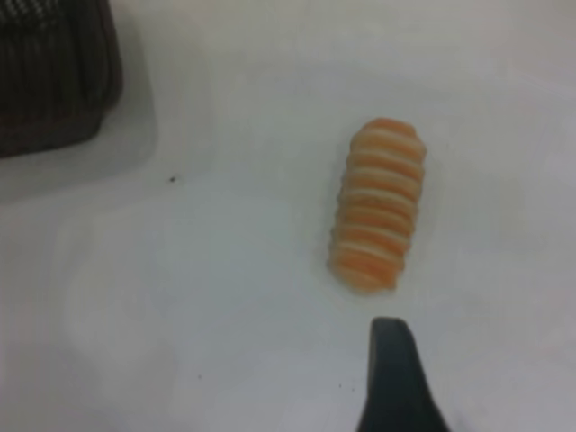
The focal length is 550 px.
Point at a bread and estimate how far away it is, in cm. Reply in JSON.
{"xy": [378, 217], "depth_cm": 41.4}
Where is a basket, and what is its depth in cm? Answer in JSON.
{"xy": [54, 73], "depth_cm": 47.5}
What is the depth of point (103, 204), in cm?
48.7
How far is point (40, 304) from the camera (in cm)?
45.5
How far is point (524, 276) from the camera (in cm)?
43.0
